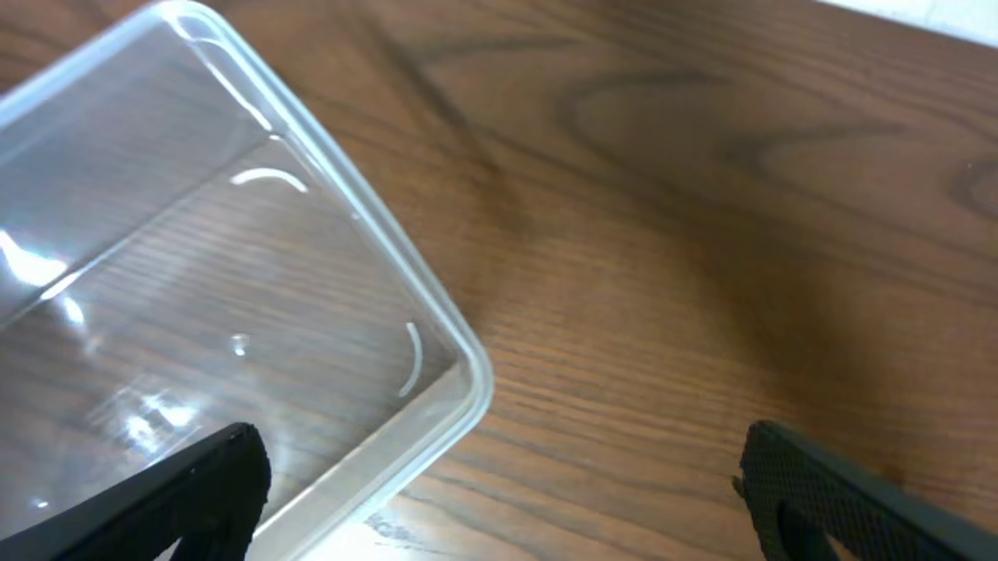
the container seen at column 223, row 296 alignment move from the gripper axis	143 mm left; 47 mm down.
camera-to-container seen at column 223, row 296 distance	263 mm.
